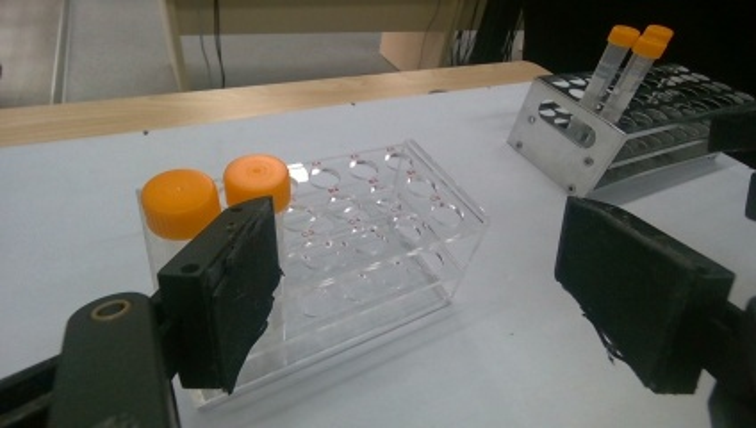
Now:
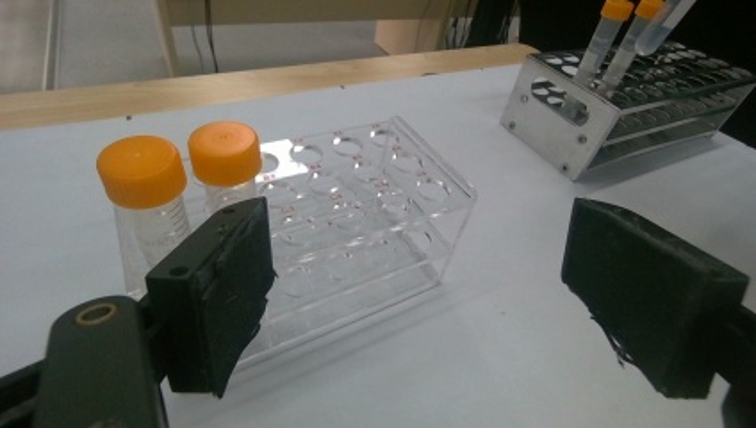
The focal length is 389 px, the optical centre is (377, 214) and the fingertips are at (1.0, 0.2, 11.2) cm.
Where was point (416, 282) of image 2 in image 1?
[427, 302]
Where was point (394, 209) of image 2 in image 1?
[410, 233]
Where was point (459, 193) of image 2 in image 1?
[472, 218]
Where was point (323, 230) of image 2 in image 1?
[340, 253]
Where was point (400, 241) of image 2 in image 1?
[412, 263]
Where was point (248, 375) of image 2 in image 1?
[265, 392]
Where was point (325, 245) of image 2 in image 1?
[341, 266]
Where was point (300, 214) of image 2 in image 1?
[319, 238]
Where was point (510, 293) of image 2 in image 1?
[518, 313]
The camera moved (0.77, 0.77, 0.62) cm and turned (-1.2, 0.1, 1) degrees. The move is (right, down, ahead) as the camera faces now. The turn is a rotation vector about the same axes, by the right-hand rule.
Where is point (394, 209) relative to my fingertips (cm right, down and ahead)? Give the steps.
Match in image 1: (410, 233)
Lens distortion: small
With the camera's turn undone = (410, 233) rotated by (1.2, -0.1, -1) degrees = (410, 224)
Disparity in x = 410 - 394 = 16 px
Pixels from centre = 410 - 377 = 33 px
Depth = (focal length * move right - pixels from centre * move ahead) / disparity = (389 * 0.77 - 33 * 0.62) / 16 = (299.53 - 20.46) / 16 = 279.07 / 16 = 17.4 cm
Right of the camera = (x - centre x) * depth / focal length = (394 - 377) * 17.4 / 389 = 0.8 cm
Down from the camera = (y - centre y) * depth / focal length = (209 - 214) * 17.4 / 389 = -0.2 cm
From the fingertips = (right, down, depth) - fingertips = (0.8, -0.2, 17.4) - (1.0, 0.2, 11.2) = (-0.2, -0.4, 6.2) cm
Would closing now pinch that exact spot? no
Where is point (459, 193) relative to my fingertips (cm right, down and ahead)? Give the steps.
Match in image 1: (472, 218)
Lens distortion: small
With the camera's turn undone = (472, 218) rotated by (1.2, -0.1, -1) degrees = (471, 208)
Disparity in y = 208 - 193 = 15 px
Pixels from centre = 208 - 214 = -6 px
Depth = (focal length * move down - pixels from centre * move ahead) / disparity = (389 * 0.77 - (-6) * 0.62) / 15 = (299.53 - (-3.72)) / 15 = 303.25 / 15 = 20.2 cm
Right of the camera = (x - centre x) * depth / focal length = (459 - 377) * 20.2 / 389 = 4.3 cm
Down from the camera = (y - centre y) * depth / focal length = (193 - 214) * 20.2 / 389 = -1.1 cm
From the fingertips = (right, down, depth) - fingertips = (4.3, -1.1, 20.2) - (1.0, 0.2, 11.2) = (3.3, -1.3, 9.0) cm
Would closing now pinch that exact spot? no
